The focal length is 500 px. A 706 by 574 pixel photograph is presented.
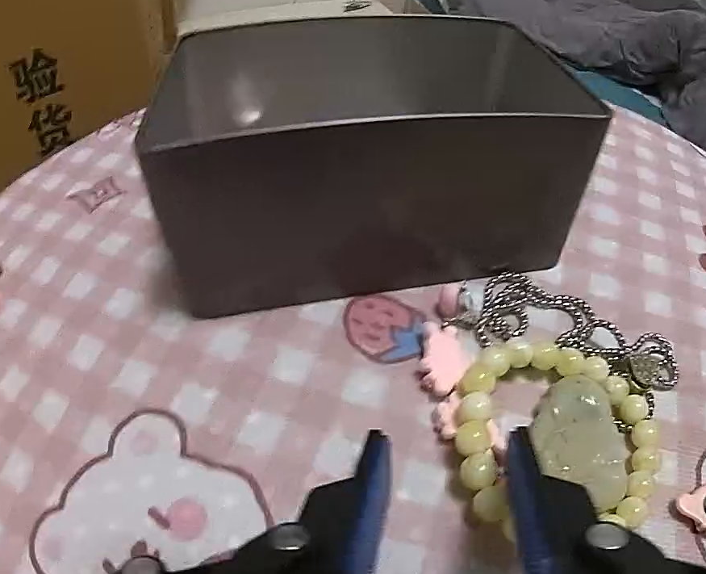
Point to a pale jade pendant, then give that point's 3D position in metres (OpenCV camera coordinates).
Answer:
(576, 443), at (0.063, 0.045, 0.127)

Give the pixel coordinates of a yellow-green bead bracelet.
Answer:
(478, 431)

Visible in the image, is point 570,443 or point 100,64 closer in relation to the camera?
point 570,443

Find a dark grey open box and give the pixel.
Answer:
(365, 201)

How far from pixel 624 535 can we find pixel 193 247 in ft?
0.432

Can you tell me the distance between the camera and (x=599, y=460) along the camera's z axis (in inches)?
4.82

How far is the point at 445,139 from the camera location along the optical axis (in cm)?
13.2

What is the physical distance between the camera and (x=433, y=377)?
0.144 metres

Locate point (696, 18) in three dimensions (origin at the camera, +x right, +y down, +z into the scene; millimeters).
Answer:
(705, -613, 777)

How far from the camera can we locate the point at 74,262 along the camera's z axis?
0.187m

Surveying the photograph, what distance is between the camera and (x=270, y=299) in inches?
6.56

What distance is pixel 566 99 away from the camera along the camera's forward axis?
0.160 meters

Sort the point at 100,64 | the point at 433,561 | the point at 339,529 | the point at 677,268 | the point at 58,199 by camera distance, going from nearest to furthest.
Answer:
the point at 339,529 → the point at 433,561 → the point at 677,268 → the point at 58,199 → the point at 100,64

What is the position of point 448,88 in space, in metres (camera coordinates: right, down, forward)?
(0.041, -0.093, 0.217)

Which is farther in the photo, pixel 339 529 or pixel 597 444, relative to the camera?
pixel 597 444

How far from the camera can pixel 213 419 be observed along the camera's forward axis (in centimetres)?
14.2

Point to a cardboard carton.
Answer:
[42, 48]

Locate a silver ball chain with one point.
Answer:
(577, 333)

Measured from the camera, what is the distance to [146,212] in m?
0.206

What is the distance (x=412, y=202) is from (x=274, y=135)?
47 millimetres

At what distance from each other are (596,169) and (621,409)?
0.144 metres

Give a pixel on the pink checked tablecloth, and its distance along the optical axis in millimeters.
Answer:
(42, 403), 144 millimeters
